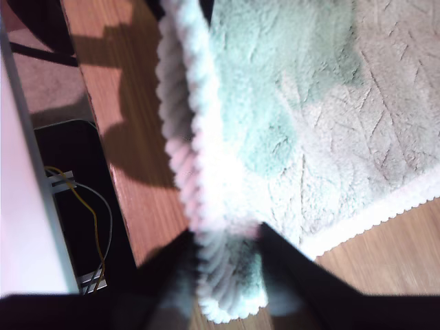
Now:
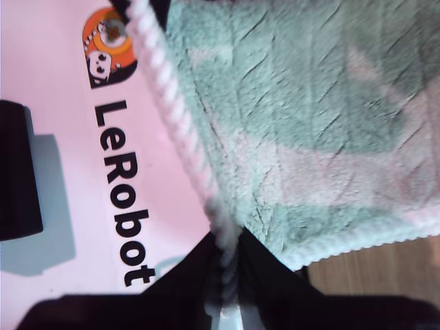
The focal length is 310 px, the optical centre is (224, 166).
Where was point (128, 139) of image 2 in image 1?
out of view
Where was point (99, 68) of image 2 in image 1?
out of view
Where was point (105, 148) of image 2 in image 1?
out of view
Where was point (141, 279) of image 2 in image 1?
out of view
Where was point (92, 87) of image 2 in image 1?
out of view
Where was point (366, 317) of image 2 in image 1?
on the gripper
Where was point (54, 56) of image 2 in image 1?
out of view
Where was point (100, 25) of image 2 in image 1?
out of view
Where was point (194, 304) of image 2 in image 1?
on the gripper
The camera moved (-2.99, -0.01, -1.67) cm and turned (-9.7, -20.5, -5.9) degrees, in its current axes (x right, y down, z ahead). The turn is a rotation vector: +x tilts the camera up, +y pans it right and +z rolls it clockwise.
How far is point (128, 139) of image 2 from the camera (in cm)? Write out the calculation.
In image 1: out of view, so can't triangulate
Depth by eye ≈ 18.8 cm
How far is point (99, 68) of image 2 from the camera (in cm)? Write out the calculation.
In image 1: out of view, so can't triangulate
Depth by eye ≈ 18.9 cm
